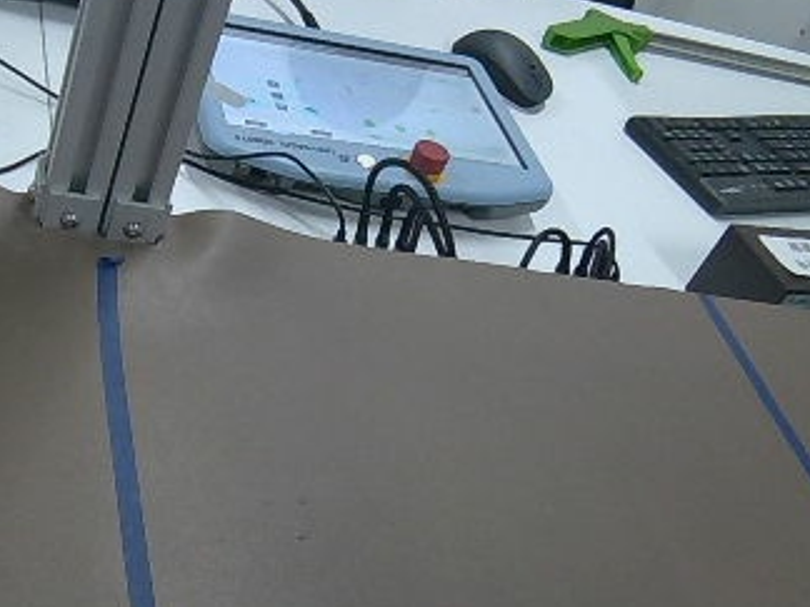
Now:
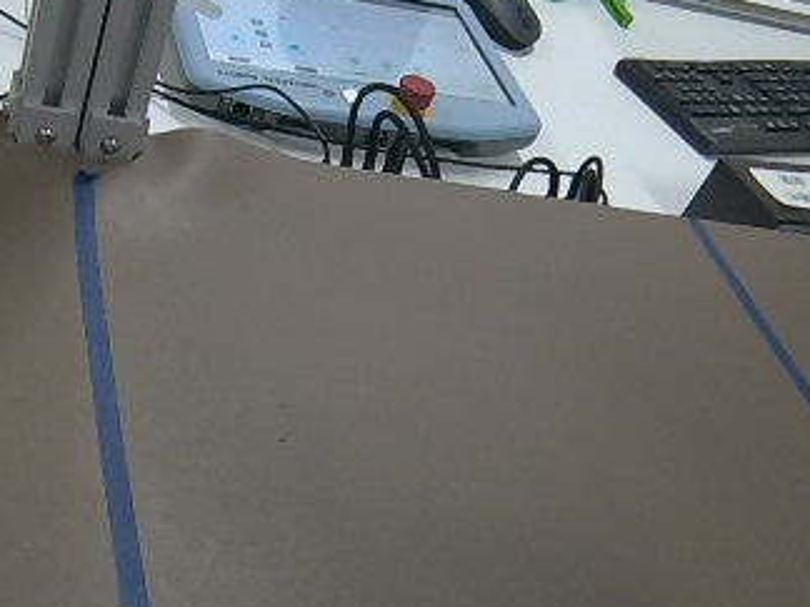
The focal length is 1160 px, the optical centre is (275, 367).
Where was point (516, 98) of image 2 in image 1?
[528, 161]
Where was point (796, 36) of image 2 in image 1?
[804, 89]
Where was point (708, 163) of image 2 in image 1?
[718, 226]
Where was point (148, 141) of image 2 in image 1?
[170, 223]
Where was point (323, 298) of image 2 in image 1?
[341, 386]
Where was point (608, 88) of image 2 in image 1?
[619, 147]
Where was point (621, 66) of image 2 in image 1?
[631, 124]
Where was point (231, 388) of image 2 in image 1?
[251, 483]
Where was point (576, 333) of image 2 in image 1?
[589, 419]
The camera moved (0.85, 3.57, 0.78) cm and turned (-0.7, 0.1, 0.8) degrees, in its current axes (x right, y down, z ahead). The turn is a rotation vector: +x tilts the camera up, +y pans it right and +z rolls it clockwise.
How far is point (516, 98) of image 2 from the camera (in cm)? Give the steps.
Match in image 1: (528, 161)
Lens distortion: small
With the camera's turn undone = (528, 161) rotated by (0.7, -0.1, -0.8) degrees = (523, 143)
Parallax in y = 143 - 98 = 45 px
Pixels from centre = 143 - 367 = -224 px
Depth = (focal length * move down - pixels from centre * move ahead) / parallax = (1160 * 3.57 - (-224) * 0.78) / 45 = (4141.2 - (-174.72)) / 45 = 4315.92 / 45 = 95.9 cm
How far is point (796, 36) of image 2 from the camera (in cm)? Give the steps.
Match in image 1: (804, 89)
Lens distortion: small
With the camera's turn undone = (804, 89) rotated by (0.7, -0.1, -0.8) degrees = (799, 67)
Parallax in y = 67 - 36 = 31 px
Pixels from centre = 67 - 367 = -300 px
Depth = (focal length * move down - pixels from centre * move ahead) / parallax = (1160 * 3.57 - (-300) * 0.78) / 31 = (4141.2 - (-234)) / 31 = 4375.2 / 31 = 141.1 cm
